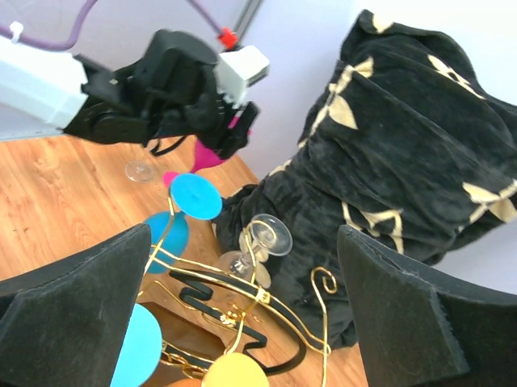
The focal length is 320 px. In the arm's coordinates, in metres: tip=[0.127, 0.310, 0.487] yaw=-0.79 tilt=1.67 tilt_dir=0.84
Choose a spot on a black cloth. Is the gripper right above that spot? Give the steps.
Black cloth: at (405, 159)
Going straight down, the gripper lands at: (134, 364)
Gap right in the picture ≈ 0.284 m
Gap up in the picture ≈ 0.281 m
Picture right, in the arm's axes = (cos(yaw), sin(yaw)) = (cos(-0.79), sin(-0.79)) = (0.704, -0.710)
Picture up, in the arm's axes = (-sin(yaw), cos(yaw)) = (0.710, 0.704)
Move = gap right · picture right + gap up · picture up = 0.284 · (0.704, -0.710) + 0.281 · (0.710, 0.704) = (0.399, -0.004) m
Goal = tip + move = (0.127, 0.310) + (0.399, -0.004) = (0.526, 0.306) m
Distance to move = √(0.399² + (-0.004)²) = 0.399 m
Lined up (within 0.02 m)? 0.399 ≥ 0.02, so no
